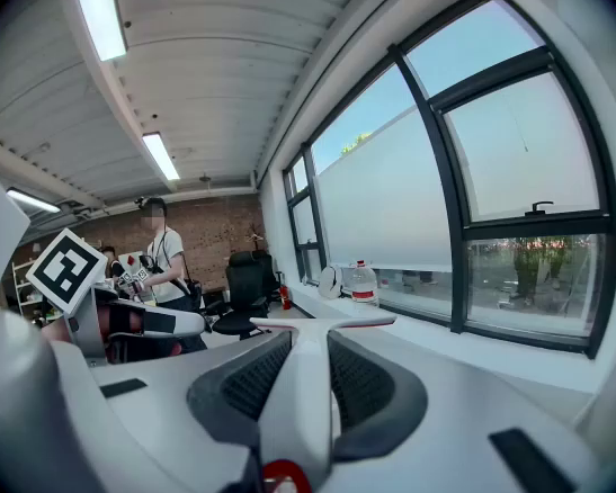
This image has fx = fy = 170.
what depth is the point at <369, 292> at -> 1.44 m.
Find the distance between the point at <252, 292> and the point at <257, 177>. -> 2.77 m.
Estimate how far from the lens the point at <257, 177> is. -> 3.58 m.
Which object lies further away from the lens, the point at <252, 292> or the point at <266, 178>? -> The point at <266, 178>.
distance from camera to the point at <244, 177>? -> 3.62 m.
